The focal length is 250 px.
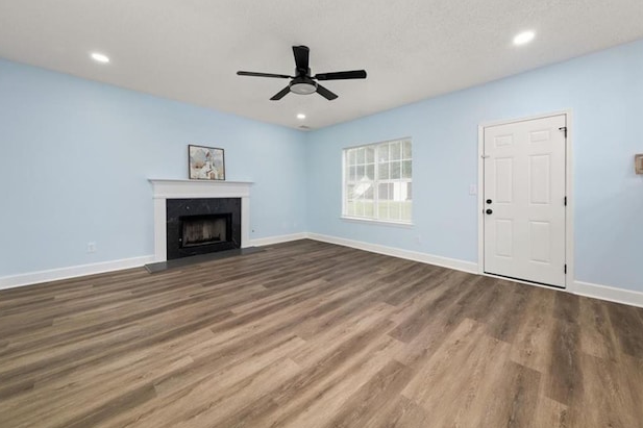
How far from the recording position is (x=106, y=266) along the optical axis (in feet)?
12.3

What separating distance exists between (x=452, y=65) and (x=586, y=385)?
3.28 m

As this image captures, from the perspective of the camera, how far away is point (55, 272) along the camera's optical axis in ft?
11.0

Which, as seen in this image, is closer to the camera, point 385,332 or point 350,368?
point 350,368

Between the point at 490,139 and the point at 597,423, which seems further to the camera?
the point at 490,139

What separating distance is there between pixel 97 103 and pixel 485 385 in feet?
18.0

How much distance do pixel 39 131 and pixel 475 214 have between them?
6.10m

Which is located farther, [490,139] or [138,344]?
[490,139]

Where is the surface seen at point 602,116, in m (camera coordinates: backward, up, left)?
(-2.80, 1.09, -3.12)

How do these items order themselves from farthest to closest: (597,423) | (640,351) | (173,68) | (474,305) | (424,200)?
1. (424,200)
2. (173,68)
3. (474,305)
4. (640,351)
5. (597,423)

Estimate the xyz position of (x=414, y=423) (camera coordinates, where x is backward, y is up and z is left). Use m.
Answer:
(-1.30, -1.08, -0.48)

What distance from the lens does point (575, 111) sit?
2.94 m

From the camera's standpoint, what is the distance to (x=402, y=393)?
1.50 meters

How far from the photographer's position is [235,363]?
1.75m

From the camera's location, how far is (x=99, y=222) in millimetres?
3697

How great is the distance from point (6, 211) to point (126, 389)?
3.30m

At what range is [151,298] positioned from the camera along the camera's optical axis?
2.82 m

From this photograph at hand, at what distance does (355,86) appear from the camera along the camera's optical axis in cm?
372

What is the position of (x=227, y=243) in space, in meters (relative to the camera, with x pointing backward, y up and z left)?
(-5.11, -0.60, 1.92)

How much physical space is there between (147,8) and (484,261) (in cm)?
488

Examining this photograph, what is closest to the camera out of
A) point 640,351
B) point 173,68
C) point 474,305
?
point 640,351

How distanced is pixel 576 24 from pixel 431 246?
3041mm

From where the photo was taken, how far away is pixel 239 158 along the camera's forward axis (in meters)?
5.26
